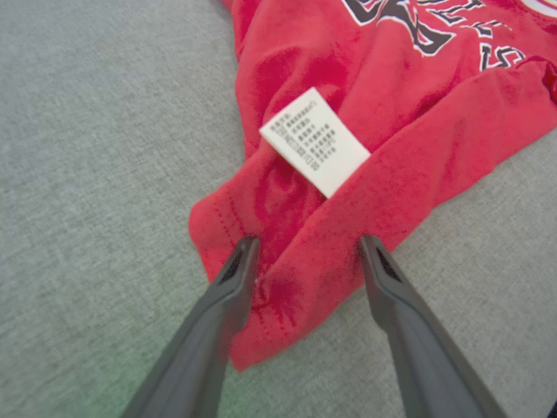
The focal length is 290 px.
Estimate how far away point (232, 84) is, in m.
0.14
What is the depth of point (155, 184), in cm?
10.8
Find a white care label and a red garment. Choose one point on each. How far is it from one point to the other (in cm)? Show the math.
White care label: pixel (304, 132), depth ~ 9.6 cm
Red garment: pixel (435, 79), depth ~ 14.9 cm
Offset across the image ~ 8.4 cm
Depth offset = 14.9 - 9.6 = 5.3 cm
Total distance = sqrt(offset across the image**2 + depth offset**2) = sqrt(8.4**2 + 5.3**2) = 9.9 cm
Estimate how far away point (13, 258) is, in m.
0.09
